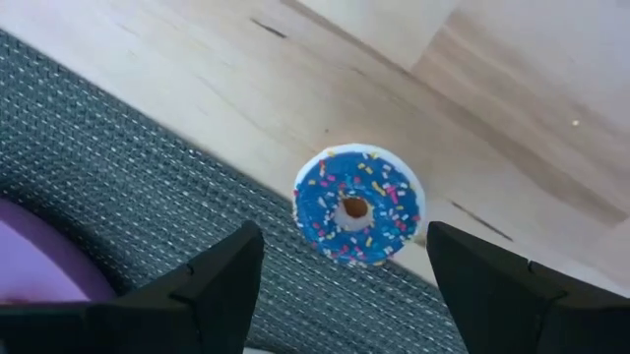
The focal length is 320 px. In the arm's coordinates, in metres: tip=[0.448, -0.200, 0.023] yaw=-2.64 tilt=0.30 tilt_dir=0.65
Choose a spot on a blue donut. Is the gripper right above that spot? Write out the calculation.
Blue donut: pixel (358, 206)
Where the gripper would land: (353, 220)
Gap right in the image ~ 0.001 m
Gap up in the image ~ 0.004 m
Image right, in the arm's axes = (cos(yaw), sin(yaw)) = (cos(-2.64), sin(-2.64)) = (-0.877, -0.481)
Image up, in the arm's axes = (-sin(yaw), cos(yaw)) = (0.481, -0.877)
Move = gap right * image right + gap up * image up = 0.001 * (-0.877, -0.481) + 0.004 * (0.481, -0.877) = (0.001, -0.004) m
New position = tip + move = (0.448, -0.200) + (0.001, -0.004) = (0.449, -0.204) m
Distance to move = sqrt(0.001**2 + (-0.004)**2) = 0.004 m
Lined up (within 0.02 m)? 0.004 < 0.02, so yes
